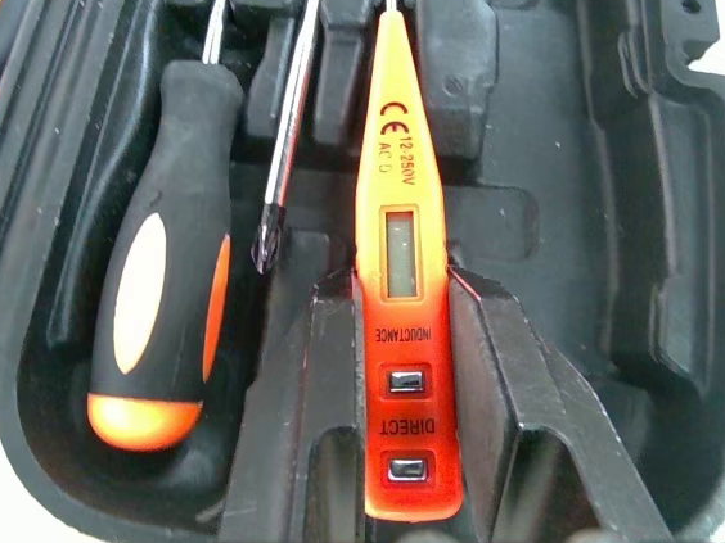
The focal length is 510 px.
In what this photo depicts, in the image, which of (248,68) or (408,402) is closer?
(408,402)

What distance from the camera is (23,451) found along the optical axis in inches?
3.29

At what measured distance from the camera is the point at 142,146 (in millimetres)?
108

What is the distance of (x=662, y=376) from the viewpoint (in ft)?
0.340

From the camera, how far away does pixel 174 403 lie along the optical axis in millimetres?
92

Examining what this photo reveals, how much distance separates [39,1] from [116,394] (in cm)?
8.3

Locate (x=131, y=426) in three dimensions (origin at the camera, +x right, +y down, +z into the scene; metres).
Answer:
(-0.041, 0.028, 0.090)

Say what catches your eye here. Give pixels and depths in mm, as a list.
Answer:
- small slim orange screwdriver (400, 253): 90 mm
- black-and-orange-handled screwdriver (161, 298): 94 mm

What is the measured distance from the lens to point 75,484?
0.283 feet

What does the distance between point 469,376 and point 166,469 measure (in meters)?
0.065

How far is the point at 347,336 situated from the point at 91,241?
59 mm

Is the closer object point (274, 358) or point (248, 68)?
point (274, 358)

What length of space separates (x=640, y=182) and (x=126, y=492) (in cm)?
12.6

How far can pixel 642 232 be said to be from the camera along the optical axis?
0.372 ft

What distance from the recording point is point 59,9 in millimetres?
103

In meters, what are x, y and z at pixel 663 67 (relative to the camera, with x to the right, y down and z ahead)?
(0.067, -0.045, 0.109)

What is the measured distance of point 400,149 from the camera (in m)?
0.097

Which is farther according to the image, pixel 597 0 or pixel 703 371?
pixel 597 0
